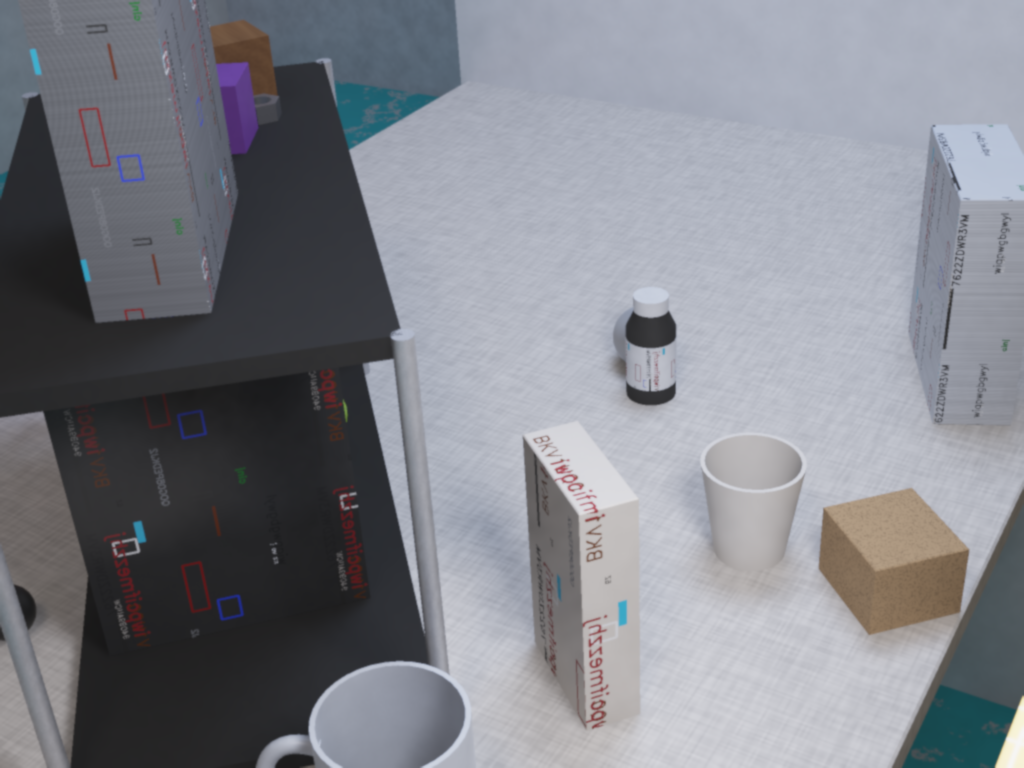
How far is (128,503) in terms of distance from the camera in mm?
878

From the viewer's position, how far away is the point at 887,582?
910mm

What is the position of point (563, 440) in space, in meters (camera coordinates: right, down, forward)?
(0.032, 0.035, 0.845)

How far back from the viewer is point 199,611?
93.5cm

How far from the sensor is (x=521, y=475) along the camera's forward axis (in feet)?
3.653

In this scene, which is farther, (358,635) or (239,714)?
(358,635)

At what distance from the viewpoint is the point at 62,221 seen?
34.09 inches

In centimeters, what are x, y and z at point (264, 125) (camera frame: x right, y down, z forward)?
(-17.9, -18.7, 99.4)

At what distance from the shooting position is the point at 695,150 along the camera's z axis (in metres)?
1.680

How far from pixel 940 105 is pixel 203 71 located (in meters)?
1.071

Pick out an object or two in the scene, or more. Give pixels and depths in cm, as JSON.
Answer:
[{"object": "box", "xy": [584, 572], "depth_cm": 80.3}]

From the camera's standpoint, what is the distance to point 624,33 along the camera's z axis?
1.779m

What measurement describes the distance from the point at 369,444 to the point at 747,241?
1.729 feet

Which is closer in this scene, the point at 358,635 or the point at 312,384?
the point at 312,384

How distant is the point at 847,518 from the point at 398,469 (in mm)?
372

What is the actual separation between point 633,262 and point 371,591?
1.887 ft

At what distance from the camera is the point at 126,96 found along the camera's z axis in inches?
26.85

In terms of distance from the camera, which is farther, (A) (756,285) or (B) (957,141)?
(A) (756,285)
